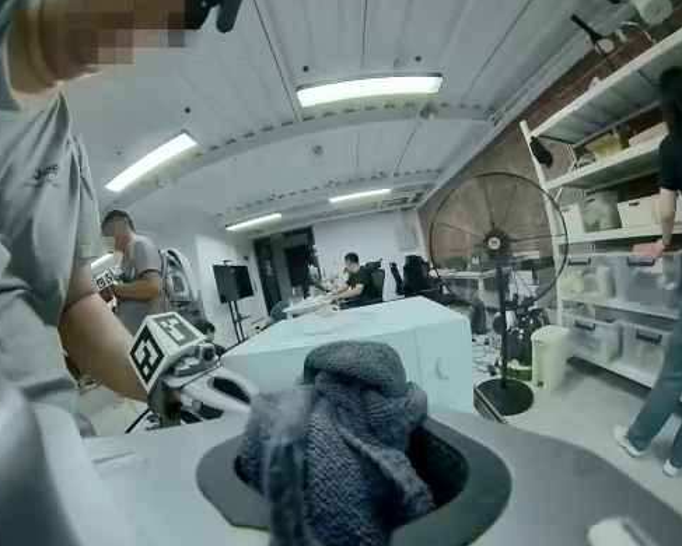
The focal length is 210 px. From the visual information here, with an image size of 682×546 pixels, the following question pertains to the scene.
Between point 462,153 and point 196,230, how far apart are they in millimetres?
4825

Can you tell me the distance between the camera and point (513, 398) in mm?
994

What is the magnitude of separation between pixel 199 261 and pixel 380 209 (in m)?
3.71

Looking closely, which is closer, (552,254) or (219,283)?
(552,254)

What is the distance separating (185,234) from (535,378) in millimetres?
5134

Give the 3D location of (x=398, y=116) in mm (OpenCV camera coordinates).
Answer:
(609, -1784, 2085)

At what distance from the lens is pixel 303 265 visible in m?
4.67

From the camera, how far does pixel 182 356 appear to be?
0.704 feet

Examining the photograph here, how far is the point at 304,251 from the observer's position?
4.66 meters

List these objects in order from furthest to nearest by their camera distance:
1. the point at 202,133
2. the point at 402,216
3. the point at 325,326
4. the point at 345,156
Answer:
the point at 402,216
the point at 345,156
the point at 202,133
the point at 325,326

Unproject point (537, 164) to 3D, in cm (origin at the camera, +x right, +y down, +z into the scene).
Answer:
(141.7, -85.9, 112.1)

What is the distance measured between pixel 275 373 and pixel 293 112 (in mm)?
2557

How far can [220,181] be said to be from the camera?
296.2 centimetres

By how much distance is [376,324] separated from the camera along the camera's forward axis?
1.224 feet

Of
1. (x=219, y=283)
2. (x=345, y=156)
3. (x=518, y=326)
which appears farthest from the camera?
(x=219, y=283)

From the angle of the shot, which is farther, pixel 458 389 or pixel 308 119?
pixel 308 119

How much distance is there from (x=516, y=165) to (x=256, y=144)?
299.4 centimetres

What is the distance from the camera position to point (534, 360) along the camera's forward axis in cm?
103.3

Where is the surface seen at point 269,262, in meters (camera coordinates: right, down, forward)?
(-1.628, -0.254, 4.747)

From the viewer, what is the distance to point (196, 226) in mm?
3654

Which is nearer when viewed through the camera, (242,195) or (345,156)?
(345,156)

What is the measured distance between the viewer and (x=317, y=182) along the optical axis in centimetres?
383.4

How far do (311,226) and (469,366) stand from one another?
178.57 inches
